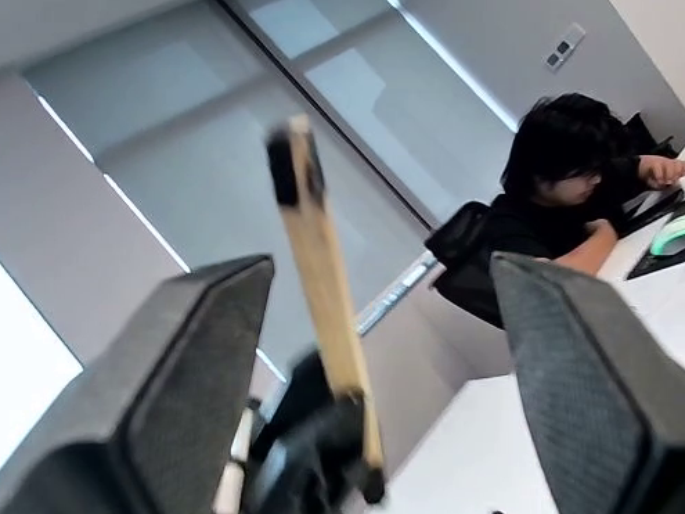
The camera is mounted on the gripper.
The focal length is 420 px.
**For my depth test, please say which of the surface at (586, 280) and the surface at (460, 420) is the farther object.**
surface at (460, 420)

**How far into the scene is the surface at (552, 197), counting from the camera (cm)?**
98.9

**Checking: how far is the surface at (183, 513) from my camera right now (cm)?**
6.5

**In three-dimensional space, how far apart are the surface at (552, 197) and the surface at (460, 420) (cm)?**
57.2

**checking depth order, the surface at (259, 311) or the surface at (631, 200) nearer the camera?**
surface at (259, 311)

**Say how far the surface at (128, 493) is from the surface at (183, 513). [cm]**
1.4

**What's the camera depth reading for the surface at (128, 493) (cm)?**
5.5

**What's the spatial distance between the surface at (631, 200) and the surface at (259, 311) (cm)?**
120.4

